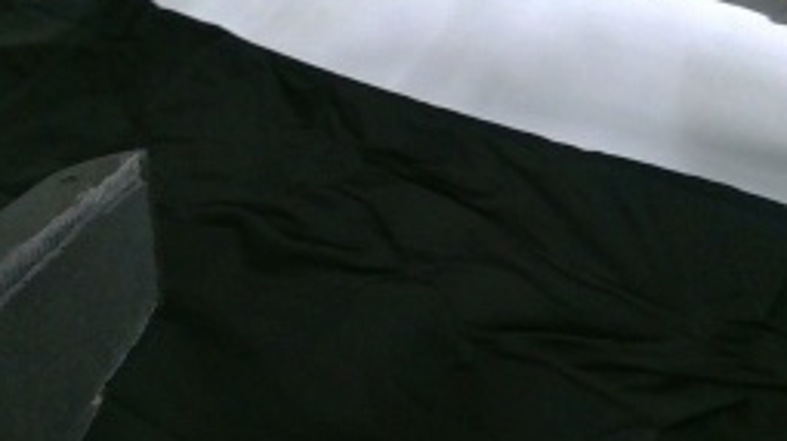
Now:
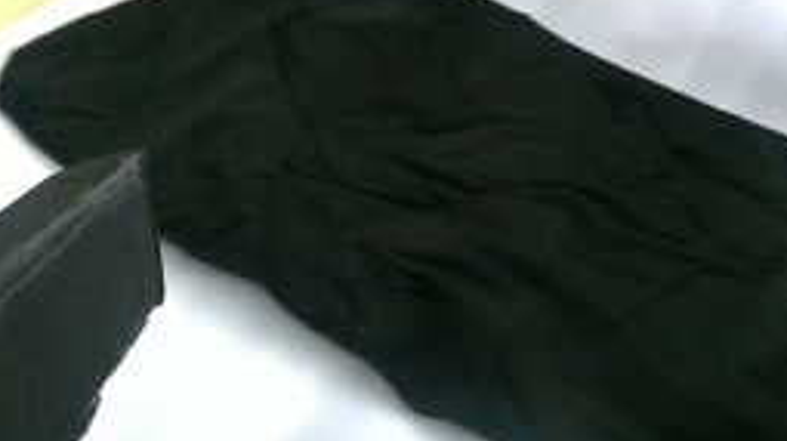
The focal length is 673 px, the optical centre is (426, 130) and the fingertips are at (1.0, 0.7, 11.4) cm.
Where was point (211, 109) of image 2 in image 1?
out of view
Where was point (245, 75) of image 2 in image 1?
out of view
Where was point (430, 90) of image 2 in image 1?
[88, 114]
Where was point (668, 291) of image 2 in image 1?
[332, 307]
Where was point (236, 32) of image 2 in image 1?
out of view
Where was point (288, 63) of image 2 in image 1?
out of view
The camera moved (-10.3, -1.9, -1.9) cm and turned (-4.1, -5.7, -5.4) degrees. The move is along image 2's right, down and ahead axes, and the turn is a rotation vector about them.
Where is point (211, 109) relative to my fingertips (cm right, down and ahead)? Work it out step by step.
In image 1: out of view, so can't triangulate
Estimated depth ≈ 25.4 cm
Right of the camera = (x - centre x) · depth / focal length = (211 - 426) · 25.4 / 673 = -8.1 cm
Down from the camera = (y - centre y) · depth / focal length = (109 - 130) · 25.4 / 673 = -0.8 cm
From the fingertips = (right, down, depth) - fingertips = (-8.1, -0.8, 25.4) - (1.0, 0.7, 11.4) = (-9.1, -1.5, 14.0) cm
Between the fingers? no
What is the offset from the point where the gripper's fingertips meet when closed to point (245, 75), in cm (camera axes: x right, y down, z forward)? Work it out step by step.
In image 1: out of view, so can't triangulate
Estimated depth ≈ 26.4 cm
Right of the camera = (x - centre x) · depth / focal length = (245 - 426) · 26.4 / 673 = -7.1 cm
Down from the camera = (y - centre y) · depth / focal length = (75 - 130) · 26.4 / 673 = -2.2 cm
From the fingertips = (right, down, depth) - fingertips = (-7.1, -2.2, 26.4) - (1.0, 0.7, 11.4) = (-8.1, -2.9, 15.0) cm
Between the fingers? no
